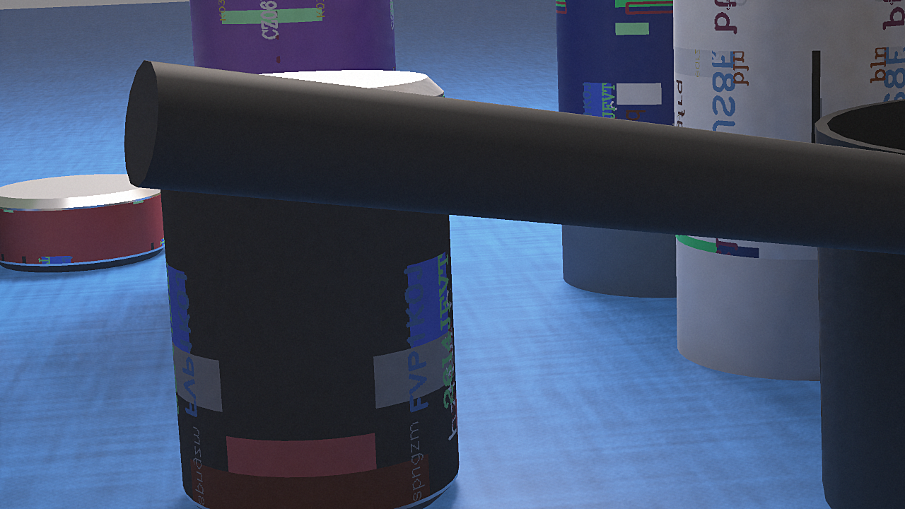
How far back from the lens is the spot at (227, 278)? Answer: 37.7 centimeters
How far back from the lens is the can at (78, 223)? Answer: 72.2 centimeters
How far back from the lens is the spot at (580, 206)? Answer: 29.6 centimeters
How far back from the lens is the spot at (366, 484)? Answer: 38.6 centimeters
How far back from the lens is the spot at (461, 273)? Answer: 69.3 centimeters
How far back from the lens is the spot at (689, 179)? Answer: 30.3 centimeters
Between the spot at (704, 49) and the spot at (655, 97), what's closest to the camera? Answer: the spot at (704, 49)
